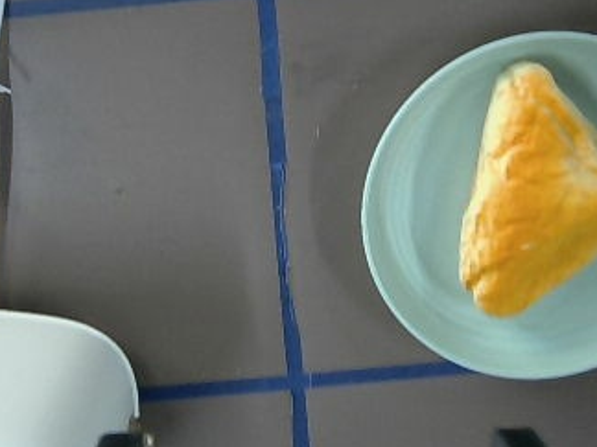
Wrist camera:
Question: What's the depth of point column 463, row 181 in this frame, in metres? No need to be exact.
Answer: 0.49

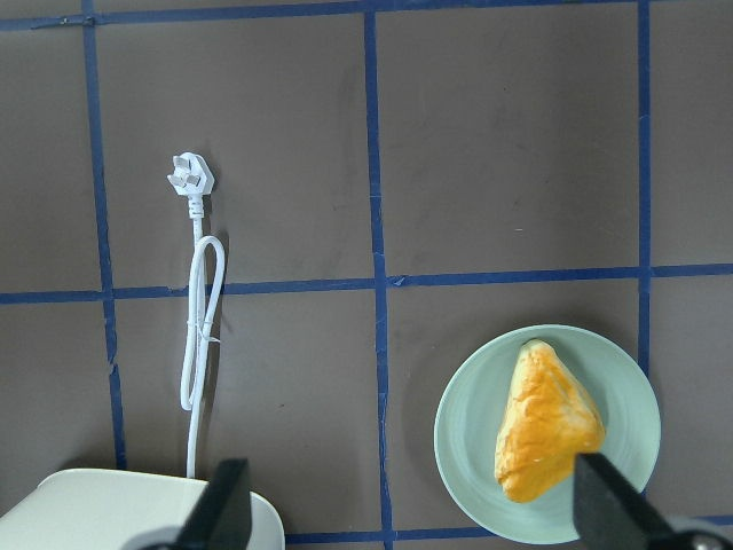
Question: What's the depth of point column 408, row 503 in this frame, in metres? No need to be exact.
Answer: 0.50

